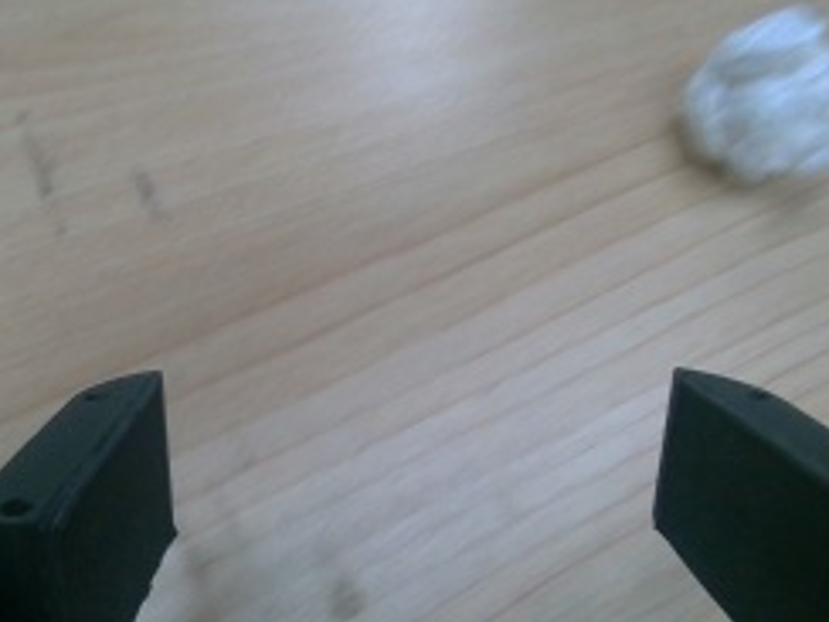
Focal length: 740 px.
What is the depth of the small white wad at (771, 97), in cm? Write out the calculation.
True size ≈ 3.6 cm
Endpoints: (725, 42), (828, 164)
Apparent size = sqrt((828 - 725)^2 + (164 - 42)^2) = 160 px
Distance from the camera = focal length * true size / apparent size = 740 * 3.6 / 160 = 16.6 cm
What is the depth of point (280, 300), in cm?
15.8
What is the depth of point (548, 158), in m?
0.180
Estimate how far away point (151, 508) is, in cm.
9.1
